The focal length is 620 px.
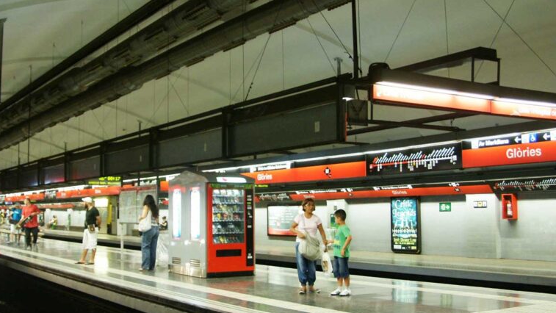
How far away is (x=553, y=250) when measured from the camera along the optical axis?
1761cm

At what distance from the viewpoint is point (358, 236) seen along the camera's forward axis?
22.6 meters

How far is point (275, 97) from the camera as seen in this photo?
9.29m

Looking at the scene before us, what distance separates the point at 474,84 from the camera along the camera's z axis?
6771mm

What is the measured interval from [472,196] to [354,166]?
5569 millimetres

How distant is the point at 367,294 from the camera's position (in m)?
10.4

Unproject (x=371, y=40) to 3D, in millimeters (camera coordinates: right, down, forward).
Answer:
(2038, -2560, 13616)

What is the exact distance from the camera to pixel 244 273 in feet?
42.5

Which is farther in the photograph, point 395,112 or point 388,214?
point 388,214

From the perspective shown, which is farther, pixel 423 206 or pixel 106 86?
pixel 423 206

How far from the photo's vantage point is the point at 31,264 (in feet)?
53.3

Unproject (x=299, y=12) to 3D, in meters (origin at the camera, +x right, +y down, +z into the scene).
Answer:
(0.33, -2.22, 9.47)

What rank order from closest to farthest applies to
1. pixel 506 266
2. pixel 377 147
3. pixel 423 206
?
pixel 377 147, pixel 506 266, pixel 423 206

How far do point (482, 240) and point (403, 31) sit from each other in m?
8.64

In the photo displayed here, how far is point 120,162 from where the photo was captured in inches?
597

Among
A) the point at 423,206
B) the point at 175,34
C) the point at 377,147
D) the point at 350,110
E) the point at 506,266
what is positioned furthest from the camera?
the point at 423,206

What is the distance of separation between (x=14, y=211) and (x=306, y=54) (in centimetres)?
2266

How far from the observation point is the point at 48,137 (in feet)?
98.6

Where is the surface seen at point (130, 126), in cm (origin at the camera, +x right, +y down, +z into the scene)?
(-608, -125, 2502)

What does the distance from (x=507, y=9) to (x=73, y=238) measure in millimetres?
27215

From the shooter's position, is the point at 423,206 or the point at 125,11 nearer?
the point at 125,11

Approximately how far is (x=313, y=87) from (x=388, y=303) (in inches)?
137

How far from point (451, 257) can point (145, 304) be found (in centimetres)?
1218
